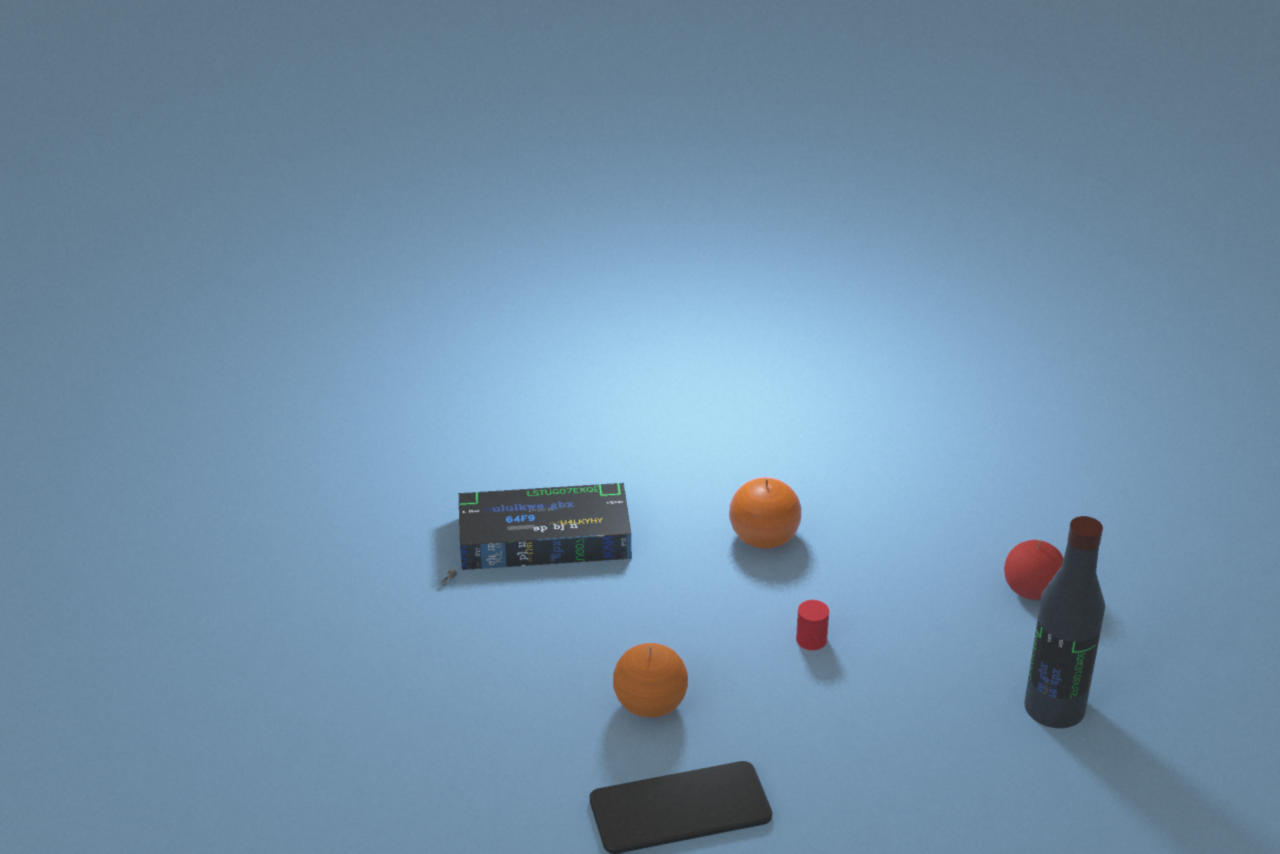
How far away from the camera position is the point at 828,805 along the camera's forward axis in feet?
5.802

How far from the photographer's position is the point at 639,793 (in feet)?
5.809

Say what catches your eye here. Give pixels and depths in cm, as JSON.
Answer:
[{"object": "phone", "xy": [679, 807], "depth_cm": 175.6}, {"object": "cylinder", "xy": [812, 624], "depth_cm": 191.7}]

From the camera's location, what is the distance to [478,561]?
6.680 feet

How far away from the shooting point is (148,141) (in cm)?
283.9

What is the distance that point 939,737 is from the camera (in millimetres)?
1838

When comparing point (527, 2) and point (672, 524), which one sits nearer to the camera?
point (672, 524)

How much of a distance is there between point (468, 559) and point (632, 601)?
0.185 m

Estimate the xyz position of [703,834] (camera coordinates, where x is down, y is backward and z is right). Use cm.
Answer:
(37.4, -173.5, 5.8)

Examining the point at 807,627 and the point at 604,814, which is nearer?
the point at 604,814

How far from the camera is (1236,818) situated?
175.3cm

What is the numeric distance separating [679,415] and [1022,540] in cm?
44.2

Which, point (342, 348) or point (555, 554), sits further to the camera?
point (342, 348)

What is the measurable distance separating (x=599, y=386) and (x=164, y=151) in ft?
2.949

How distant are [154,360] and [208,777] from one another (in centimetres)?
73.2

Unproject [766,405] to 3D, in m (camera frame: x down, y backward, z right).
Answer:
(-0.026, -2.285, 0.153)

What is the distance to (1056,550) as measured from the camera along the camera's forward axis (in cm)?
198.0

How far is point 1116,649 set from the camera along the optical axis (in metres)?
1.937
